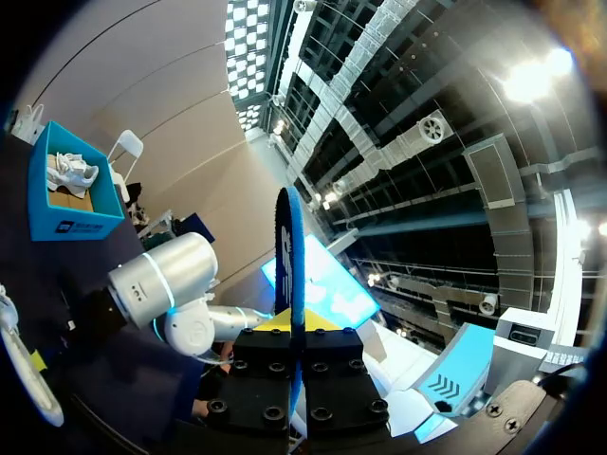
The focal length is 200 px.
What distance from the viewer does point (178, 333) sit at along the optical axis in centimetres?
23.1

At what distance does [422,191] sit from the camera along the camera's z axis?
442.3cm

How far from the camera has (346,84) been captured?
3.624 m

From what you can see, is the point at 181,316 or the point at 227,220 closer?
the point at 181,316

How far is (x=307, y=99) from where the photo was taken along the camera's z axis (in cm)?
518.5

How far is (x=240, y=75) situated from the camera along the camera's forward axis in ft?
14.340

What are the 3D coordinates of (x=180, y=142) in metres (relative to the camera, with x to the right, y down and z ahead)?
(-1.466, -1.084, 1.937)

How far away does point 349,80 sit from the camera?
348.3 cm

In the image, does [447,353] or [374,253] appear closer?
[447,353]

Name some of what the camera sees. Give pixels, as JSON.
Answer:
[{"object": "insole", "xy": [289, 256]}]

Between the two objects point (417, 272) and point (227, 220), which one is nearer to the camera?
point (227, 220)

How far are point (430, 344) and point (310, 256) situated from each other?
716.1 cm

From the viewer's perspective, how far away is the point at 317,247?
1.971m

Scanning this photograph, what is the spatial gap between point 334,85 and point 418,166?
2.846 meters

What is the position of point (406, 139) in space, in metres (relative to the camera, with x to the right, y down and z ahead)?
(2.148, -1.894, 3.402)

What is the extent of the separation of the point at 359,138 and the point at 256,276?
13.403ft

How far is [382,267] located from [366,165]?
13.271 ft

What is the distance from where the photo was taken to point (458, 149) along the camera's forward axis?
2.969m
